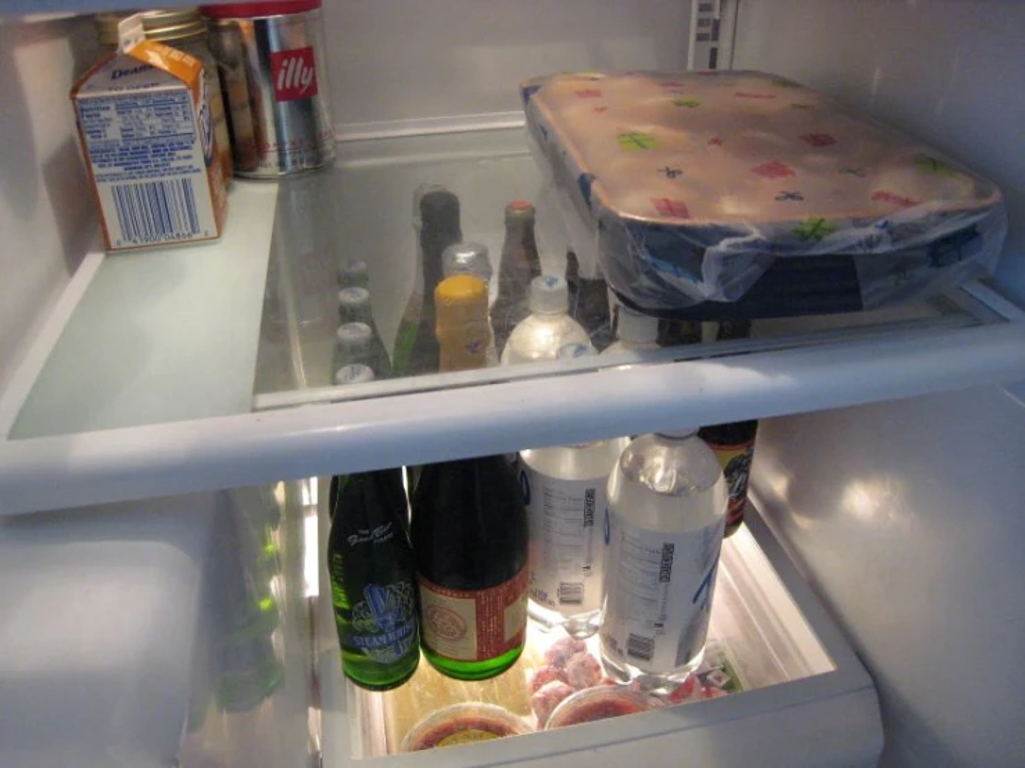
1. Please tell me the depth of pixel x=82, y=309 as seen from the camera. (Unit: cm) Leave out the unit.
79.4
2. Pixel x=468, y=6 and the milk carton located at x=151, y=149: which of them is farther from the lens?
pixel x=468, y=6
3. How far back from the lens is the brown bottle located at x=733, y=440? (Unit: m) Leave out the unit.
0.962
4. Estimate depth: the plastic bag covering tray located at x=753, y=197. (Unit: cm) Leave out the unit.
73.2
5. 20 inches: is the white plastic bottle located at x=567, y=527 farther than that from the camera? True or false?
True
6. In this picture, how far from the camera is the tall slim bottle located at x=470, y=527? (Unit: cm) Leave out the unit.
90.5
